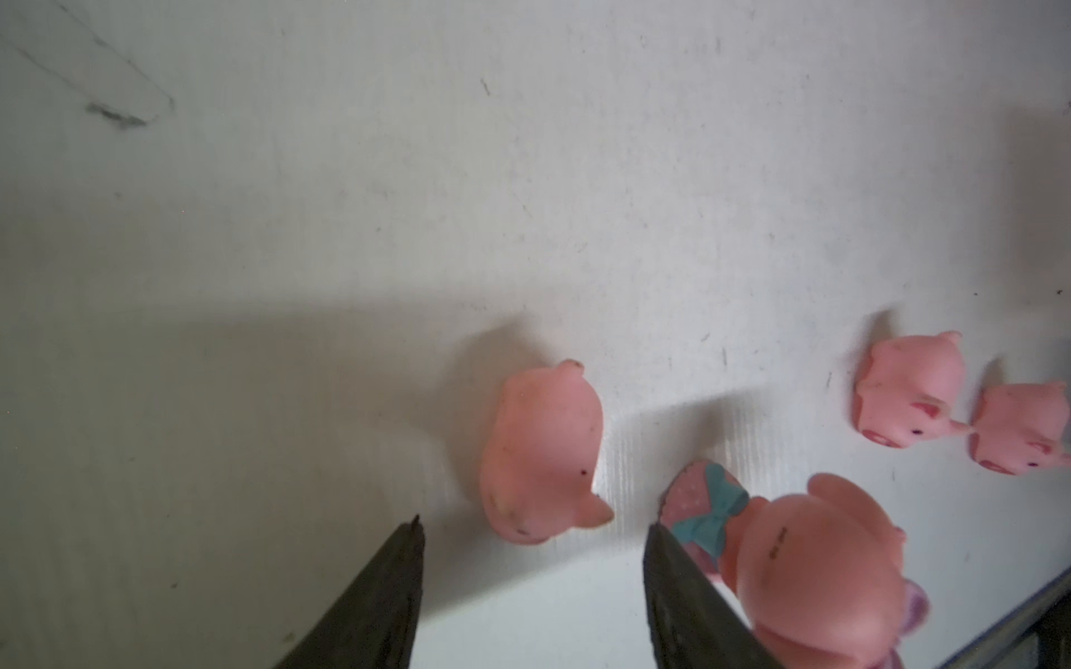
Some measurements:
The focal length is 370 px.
The width of the pink piglet is 31 mm.
Seen from the camera, the pink piglet lies at a depth of 91 mm.
The distance from the teal bow at (x=710, y=518) to the pink piglet at (x=541, y=451) is 70 mm.
